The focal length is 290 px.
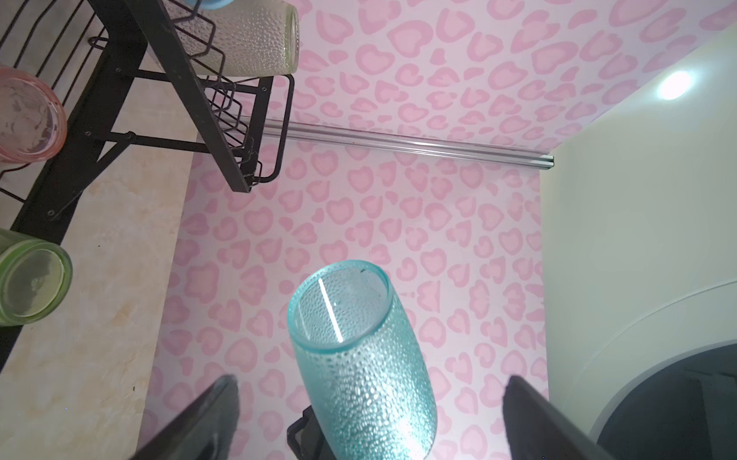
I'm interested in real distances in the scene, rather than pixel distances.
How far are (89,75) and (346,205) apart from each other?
51.6cm

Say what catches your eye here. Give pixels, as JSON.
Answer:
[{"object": "frosted blue-grey cup", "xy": [362, 372]}, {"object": "black wire dish rack", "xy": [110, 78]}]

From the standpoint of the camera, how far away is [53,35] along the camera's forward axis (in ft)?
1.095

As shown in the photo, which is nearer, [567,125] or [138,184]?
[138,184]

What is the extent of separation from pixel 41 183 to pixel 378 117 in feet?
1.944

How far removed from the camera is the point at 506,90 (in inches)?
24.19

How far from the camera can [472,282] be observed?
2.584 ft

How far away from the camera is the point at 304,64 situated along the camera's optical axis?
564mm

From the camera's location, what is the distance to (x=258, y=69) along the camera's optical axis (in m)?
0.271

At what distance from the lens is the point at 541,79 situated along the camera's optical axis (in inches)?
22.82

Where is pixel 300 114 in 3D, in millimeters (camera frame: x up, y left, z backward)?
(267, 170, -720)

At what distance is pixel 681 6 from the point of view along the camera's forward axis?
0.436 meters

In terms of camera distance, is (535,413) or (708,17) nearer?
(535,413)

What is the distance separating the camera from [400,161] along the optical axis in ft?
2.665

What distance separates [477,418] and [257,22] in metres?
0.858

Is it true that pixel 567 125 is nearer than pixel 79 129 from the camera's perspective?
No

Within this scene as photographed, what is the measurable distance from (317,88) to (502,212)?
581 millimetres

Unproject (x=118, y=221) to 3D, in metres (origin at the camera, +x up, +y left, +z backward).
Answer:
(0.013, 0.403, -0.469)
